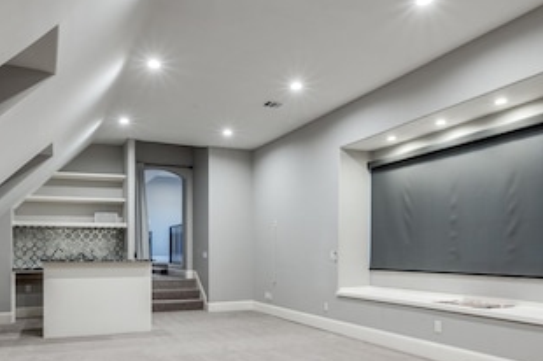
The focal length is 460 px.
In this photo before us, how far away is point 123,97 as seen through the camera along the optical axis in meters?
5.97

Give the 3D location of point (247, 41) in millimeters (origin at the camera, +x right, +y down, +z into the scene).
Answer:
(-247, -1250, 4526)

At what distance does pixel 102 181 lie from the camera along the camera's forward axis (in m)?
8.55

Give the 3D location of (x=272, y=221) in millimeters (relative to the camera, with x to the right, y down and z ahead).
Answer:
(-15, 763, 7973)

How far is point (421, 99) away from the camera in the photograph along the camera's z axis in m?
5.18

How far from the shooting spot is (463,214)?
17.1 ft

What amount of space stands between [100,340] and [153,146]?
439cm

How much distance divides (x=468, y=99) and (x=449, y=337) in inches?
89.4

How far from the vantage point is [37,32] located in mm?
2528

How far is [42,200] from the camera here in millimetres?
8013

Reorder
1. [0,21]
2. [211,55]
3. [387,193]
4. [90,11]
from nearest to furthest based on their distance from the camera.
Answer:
[0,21], [90,11], [211,55], [387,193]

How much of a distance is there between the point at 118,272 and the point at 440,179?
13.9 ft

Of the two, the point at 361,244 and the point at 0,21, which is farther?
the point at 361,244

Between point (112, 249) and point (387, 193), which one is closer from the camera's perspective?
point (387, 193)

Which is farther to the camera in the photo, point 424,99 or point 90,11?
point 424,99

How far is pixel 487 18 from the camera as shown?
4258 millimetres

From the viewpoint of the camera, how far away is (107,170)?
28.4 feet

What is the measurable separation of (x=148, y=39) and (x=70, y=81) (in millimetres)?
965

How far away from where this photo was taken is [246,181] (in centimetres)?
877

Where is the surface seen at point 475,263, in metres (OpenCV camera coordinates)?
(2.15, 0.93, 5.00)

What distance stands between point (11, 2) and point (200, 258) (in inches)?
274

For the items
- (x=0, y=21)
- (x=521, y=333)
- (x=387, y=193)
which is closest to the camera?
(x=0, y=21)

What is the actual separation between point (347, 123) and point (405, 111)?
1.08 m
